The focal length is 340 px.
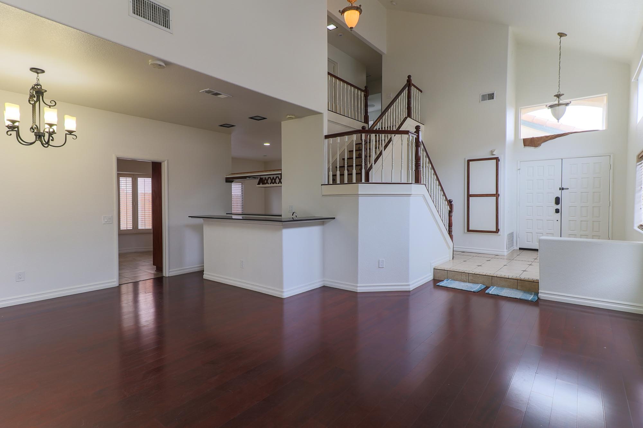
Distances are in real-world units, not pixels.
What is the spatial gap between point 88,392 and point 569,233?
8.43 m

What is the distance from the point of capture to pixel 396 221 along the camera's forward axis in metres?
5.09

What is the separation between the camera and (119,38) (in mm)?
3092

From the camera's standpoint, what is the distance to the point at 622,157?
659cm

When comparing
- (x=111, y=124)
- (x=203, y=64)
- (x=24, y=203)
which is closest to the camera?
(x=203, y=64)

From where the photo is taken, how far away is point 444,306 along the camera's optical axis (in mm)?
4352

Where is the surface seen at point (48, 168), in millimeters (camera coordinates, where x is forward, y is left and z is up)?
(4723, 3762, 624)

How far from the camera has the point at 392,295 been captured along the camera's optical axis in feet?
16.1

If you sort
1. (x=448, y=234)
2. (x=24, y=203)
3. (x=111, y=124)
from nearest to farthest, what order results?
(x=24, y=203)
(x=111, y=124)
(x=448, y=234)

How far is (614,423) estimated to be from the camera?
2.07 meters

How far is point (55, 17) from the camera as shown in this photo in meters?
2.75

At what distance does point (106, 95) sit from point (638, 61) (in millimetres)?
7691

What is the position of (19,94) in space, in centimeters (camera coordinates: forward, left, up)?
(445, 391, 155)

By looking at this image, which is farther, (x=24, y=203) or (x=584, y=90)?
(x=584, y=90)

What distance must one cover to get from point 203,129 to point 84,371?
16.1ft

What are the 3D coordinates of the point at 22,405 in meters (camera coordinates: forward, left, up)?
(2.27, 1.98, -1.27)

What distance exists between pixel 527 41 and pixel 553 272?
549cm

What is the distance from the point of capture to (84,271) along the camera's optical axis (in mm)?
5102

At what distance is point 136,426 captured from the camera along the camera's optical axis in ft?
6.68

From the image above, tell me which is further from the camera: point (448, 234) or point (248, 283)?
point (448, 234)

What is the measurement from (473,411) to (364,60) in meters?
9.14

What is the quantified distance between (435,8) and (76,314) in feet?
27.8

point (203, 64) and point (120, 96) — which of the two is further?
point (120, 96)
